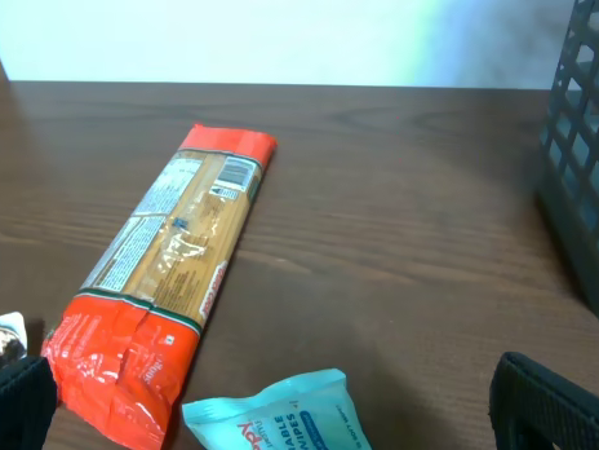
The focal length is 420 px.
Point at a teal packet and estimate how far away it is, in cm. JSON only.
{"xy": [291, 426], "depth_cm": 18.1}
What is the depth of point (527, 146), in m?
0.41
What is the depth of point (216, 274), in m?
0.29
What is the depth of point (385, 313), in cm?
27.0
